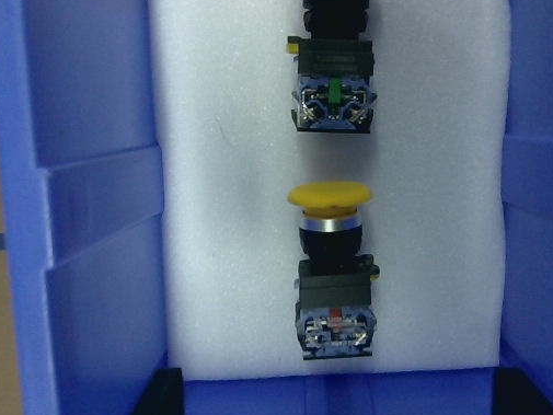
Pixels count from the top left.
Depth reading at the spot at pixel (507,353)?
Around 24.7cm.
Find which of the spot at pixel (467,280) and the spot at pixel (9,313) lies farther from the camera.
The spot at pixel (9,313).
Find the distance between the spot at pixel (125,140) and the camera.
Around 21.4cm.
Depth to the spot at pixel (352,99), please.
Around 21.6cm.
Are the camera and the spot at pixel (497,81) separated by more than 10cm?
Yes.
If you stretched a string from the spot at pixel (507,353) straight to the spot at pixel (52,170), how long would it be?
Around 22.0cm.
